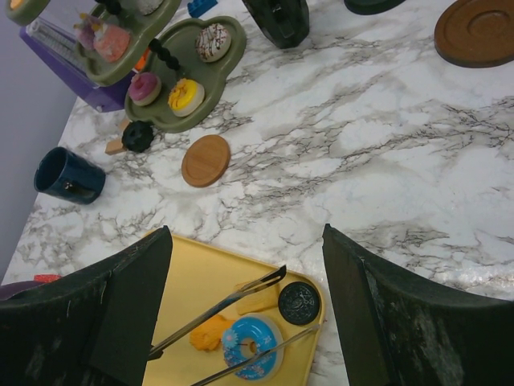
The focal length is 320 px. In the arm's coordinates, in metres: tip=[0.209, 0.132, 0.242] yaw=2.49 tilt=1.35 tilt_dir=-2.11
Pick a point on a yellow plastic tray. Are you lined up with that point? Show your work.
Yellow plastic tray: pixel (204, 273)
Where the gripper would land, going straight down: (353, 296)
Gap right in the picture ≈ -0.192 m
Gap up in the picture ≈ 0.042 m
Picture right, in the arm's axes = (cos(yaw), sin(yaw)) = (cos(2.49), sin(2.49)) = (-0.795, 0.606)
Picture up, in the arm's axes = (-sin(yaw), cos(yaw)) = (-0.606, -0.795)
Move = gap right × picture right + gap up × picture up = -0.192 × (-0.795, 0.606) + 0.042 × (-0.606, -0.795) = (0.127, -0.150) m
New position = tip + move = (0.209, 0.132) + (0.127, -0.150) = (0.336, -0.018) m
Distance to move = √(0.127² + (-0.150)²) = 0.197 m
Lined up (within 0.02 m)? 0.197 ≥ 0.02, so no
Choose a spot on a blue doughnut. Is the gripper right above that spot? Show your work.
Blue doughnut: pixel (254, 327)
Where the gripper would land, going straight down: (353, 296)
Gap right in the picture ≈ -0.102 m
Gap up in the picture ≈ -0.028 m
Picture right, in the arm's axes = (cos(yaw), sin(yaw)) = (cos(2.49), sin(2.49)) = (-0.795, 0.606)
Picture up, in the arm's axes = (-sin(yaw), cos(yaw)) = (-0.606, -0.795)
Move = gap right × picture right + gap up × picture up = -0.102 × (-0.795, 0.606) + (-0.028) × (-0.606, -0.795) = (0.098, -0.040) m
New position = tip + move = (0.209, 0.132) + (0.098, -0.040) = (0.307, 0.092) m
Distance to move = √(0.098² + (-0.040)²) = 0.106 m
Lined up (within 0.02 m)? 0.106 ≥ 0.02, so no
